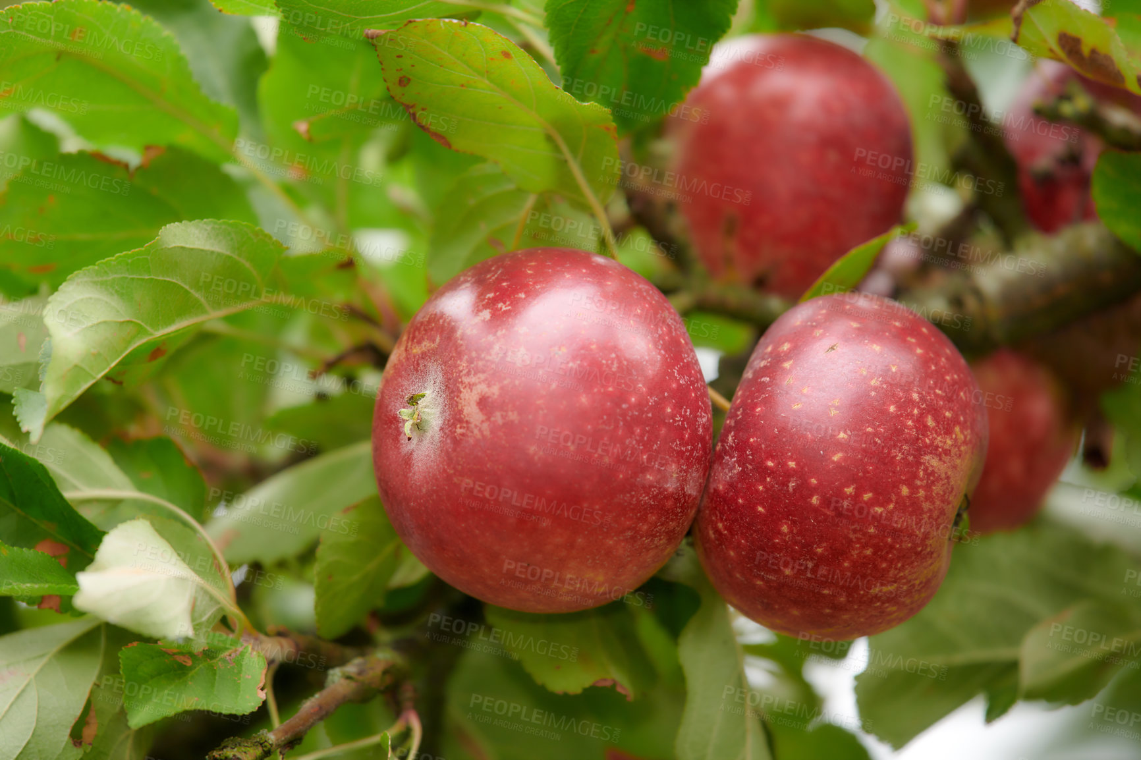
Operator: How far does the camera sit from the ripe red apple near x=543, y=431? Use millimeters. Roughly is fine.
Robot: ~221mm
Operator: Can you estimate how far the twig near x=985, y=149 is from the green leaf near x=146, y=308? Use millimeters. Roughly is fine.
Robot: ~245mm
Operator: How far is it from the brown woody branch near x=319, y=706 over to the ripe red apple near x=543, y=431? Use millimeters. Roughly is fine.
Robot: ~79mm
